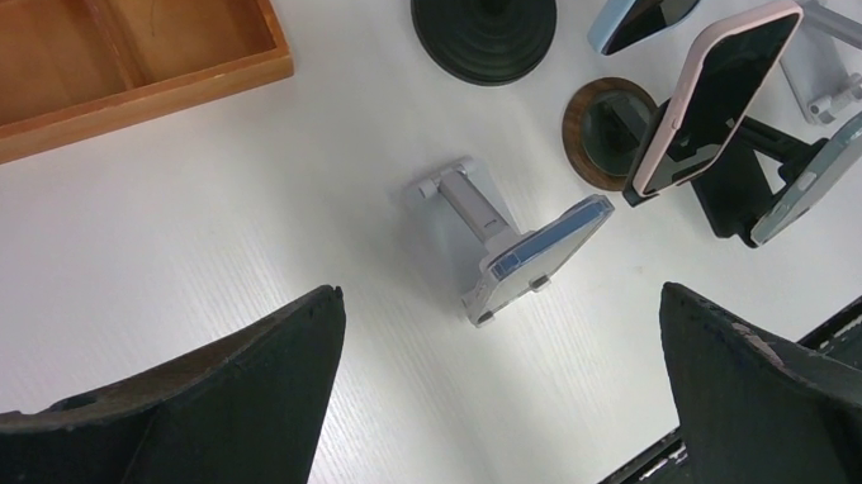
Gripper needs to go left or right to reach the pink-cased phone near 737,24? Right, no doubt.
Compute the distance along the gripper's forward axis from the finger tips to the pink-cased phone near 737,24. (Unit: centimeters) 18.4 centimeters along the approach axis.
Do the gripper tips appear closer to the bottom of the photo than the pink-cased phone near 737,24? Yes.
